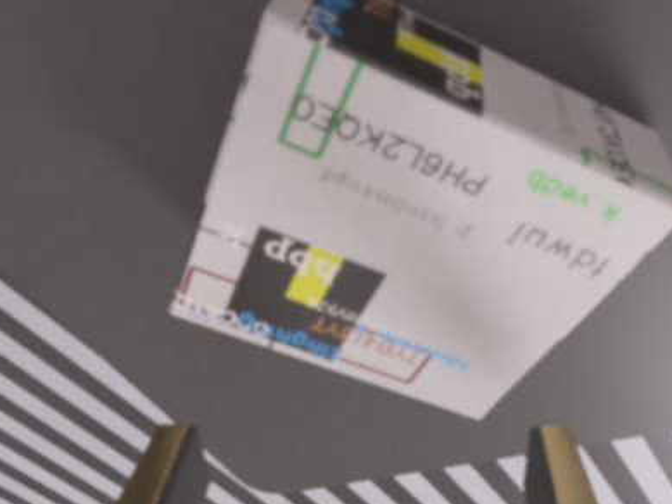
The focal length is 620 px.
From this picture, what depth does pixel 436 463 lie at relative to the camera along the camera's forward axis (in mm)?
200

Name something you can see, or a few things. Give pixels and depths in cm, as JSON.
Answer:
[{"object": "box", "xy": [415, 201], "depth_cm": 10.0}]

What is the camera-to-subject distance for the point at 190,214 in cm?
14.5

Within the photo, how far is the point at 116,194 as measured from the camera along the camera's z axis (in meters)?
0.144

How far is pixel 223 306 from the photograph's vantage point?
0.125 meters

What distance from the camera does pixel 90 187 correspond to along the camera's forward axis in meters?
0.144
